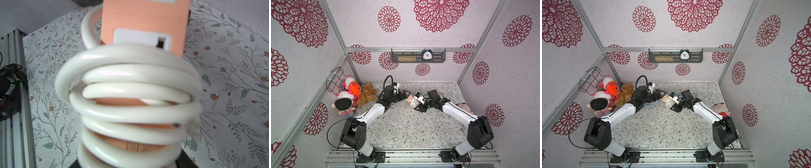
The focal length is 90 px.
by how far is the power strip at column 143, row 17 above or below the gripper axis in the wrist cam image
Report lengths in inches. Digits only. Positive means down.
-3.8
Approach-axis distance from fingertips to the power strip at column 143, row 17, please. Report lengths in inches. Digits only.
0.3
